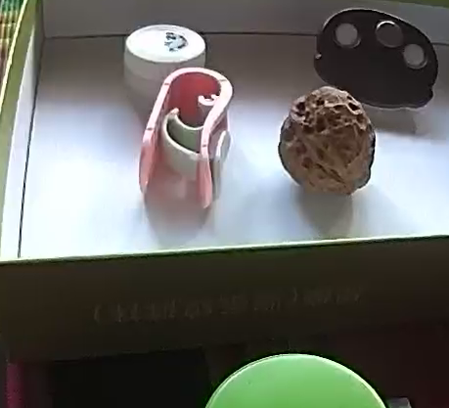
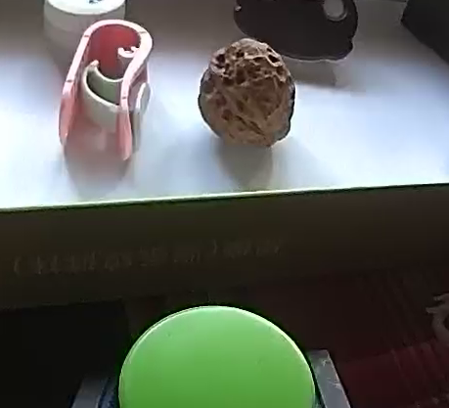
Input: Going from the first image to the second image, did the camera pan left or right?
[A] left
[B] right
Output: B
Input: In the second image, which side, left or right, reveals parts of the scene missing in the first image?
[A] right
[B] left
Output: A
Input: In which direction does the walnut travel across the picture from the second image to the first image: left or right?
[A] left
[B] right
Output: B
